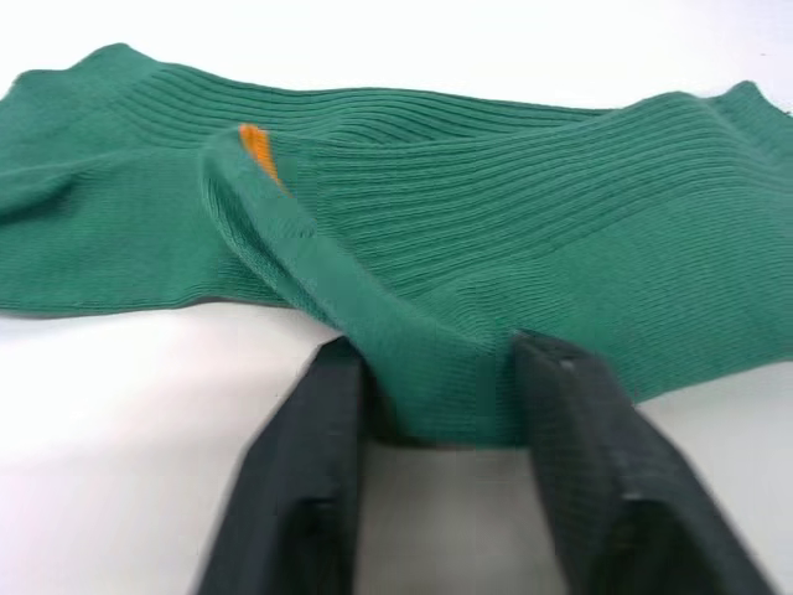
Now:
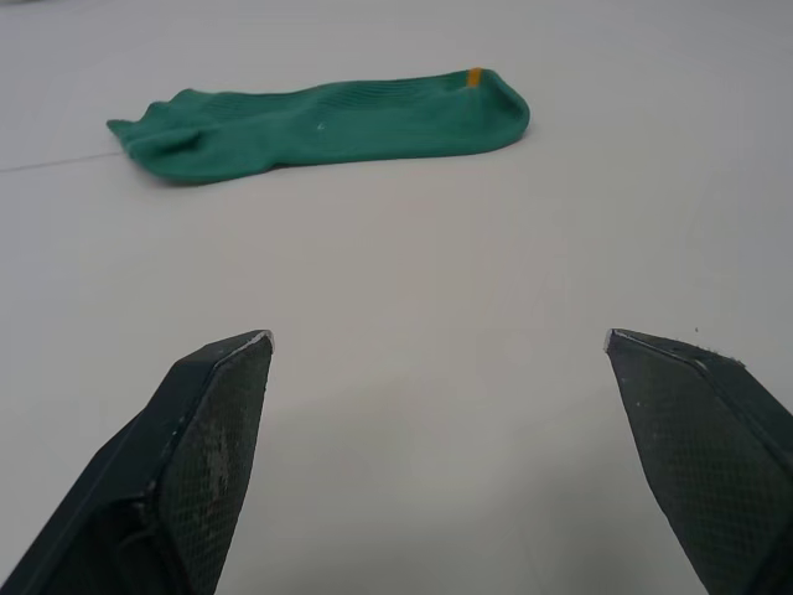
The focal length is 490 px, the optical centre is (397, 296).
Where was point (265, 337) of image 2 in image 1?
on the gripper
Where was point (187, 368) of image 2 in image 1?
on the gripper
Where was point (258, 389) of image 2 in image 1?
on the gripper
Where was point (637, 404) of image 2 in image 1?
on the gripper
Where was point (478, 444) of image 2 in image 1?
out of view
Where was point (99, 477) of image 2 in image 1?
on the gripper
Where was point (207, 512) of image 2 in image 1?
on the gripper
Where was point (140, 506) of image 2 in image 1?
on the gripper
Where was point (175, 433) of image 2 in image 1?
on the gripper
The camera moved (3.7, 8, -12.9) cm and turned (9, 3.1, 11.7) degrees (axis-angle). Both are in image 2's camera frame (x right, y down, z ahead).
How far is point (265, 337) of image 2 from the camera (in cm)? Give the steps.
In image 1: it moves with the camera, so can't triangulate
Depth by eye: about 9.9 cm
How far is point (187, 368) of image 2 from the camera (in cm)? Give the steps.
In image 1: it moves with the camera, so can't triangulate
Depth by eye: about 7.2 cm
